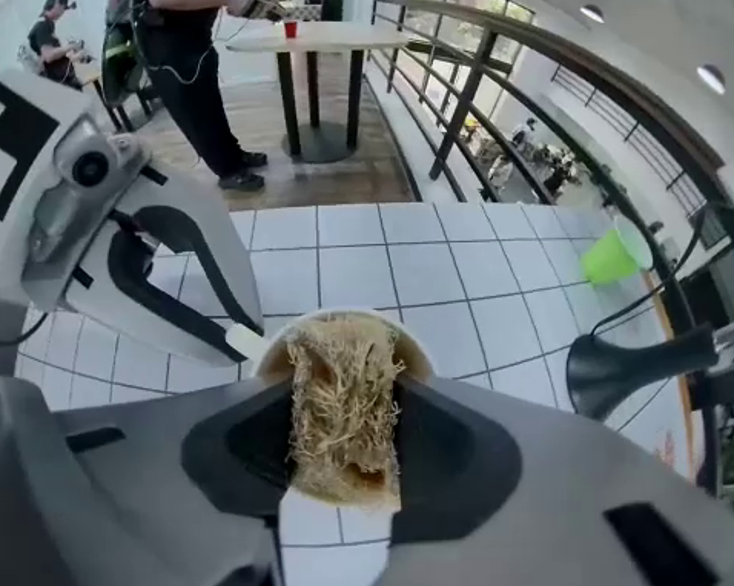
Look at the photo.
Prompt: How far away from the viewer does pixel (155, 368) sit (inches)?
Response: ~6.4 inches

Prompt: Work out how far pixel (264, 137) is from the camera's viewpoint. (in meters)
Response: ~1.463 meters

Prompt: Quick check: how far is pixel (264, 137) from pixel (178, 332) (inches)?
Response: ~77.2 inches

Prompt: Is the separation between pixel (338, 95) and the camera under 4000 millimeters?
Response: yes

